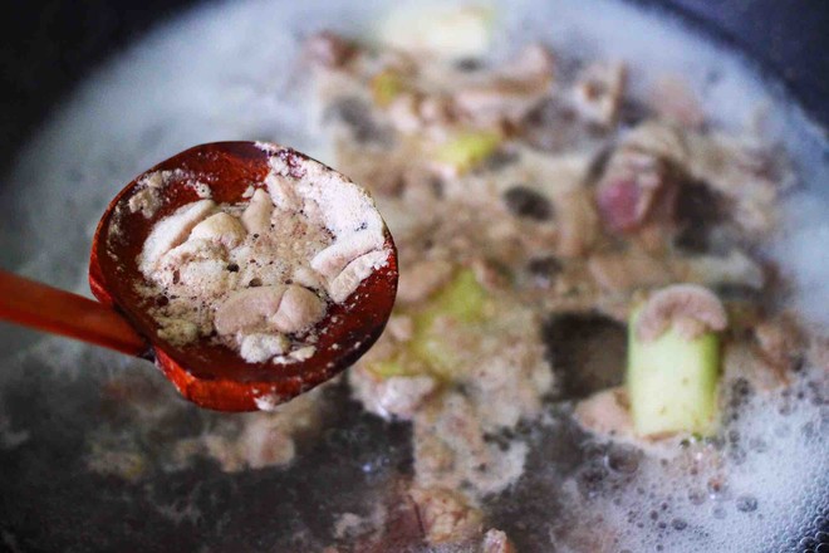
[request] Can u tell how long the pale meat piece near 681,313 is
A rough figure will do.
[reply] approximately 26 mm
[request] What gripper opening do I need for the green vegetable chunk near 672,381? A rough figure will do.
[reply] approximately 27 mm
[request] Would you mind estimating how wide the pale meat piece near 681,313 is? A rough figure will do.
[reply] approximately 16 mm
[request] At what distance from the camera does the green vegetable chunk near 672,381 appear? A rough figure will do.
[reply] approximately 359 mm
